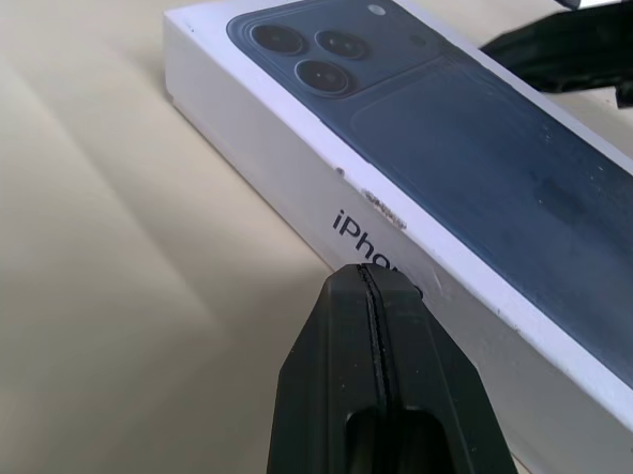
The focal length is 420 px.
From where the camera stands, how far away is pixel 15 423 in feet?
0.260

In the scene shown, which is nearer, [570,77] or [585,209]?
[585,209]

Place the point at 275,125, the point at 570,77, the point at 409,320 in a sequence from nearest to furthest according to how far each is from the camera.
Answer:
1. the point at 409,320
2. the point at 275,125
3. the point at 570,77

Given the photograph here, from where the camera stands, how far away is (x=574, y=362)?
7.8 centimetres

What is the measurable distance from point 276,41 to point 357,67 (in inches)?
0.96

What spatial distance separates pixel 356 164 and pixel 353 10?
0.079m

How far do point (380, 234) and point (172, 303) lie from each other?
0.167ft

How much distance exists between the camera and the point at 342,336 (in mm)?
65

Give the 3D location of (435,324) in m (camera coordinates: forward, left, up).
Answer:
(0.071, -0.020, -0.015)

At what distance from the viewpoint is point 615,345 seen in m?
0.084

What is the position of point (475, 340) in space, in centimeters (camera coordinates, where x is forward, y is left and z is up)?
(8.8, -3.3, -2.2)

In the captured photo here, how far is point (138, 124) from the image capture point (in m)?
0.130

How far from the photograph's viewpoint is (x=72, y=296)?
0.311 ft

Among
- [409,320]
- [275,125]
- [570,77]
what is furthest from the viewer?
[570,77]

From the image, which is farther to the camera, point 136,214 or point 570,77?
point 570,77

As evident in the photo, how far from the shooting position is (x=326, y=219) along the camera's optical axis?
4.13 inches

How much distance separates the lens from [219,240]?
0.373 ft

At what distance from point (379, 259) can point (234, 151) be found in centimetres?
5.4

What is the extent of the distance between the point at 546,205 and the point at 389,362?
73mm

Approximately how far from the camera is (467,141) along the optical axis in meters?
0.115

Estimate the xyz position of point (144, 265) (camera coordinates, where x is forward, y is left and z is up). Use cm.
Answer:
(10.3, 4.2, -0.7)

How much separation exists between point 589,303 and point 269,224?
3.23 inches
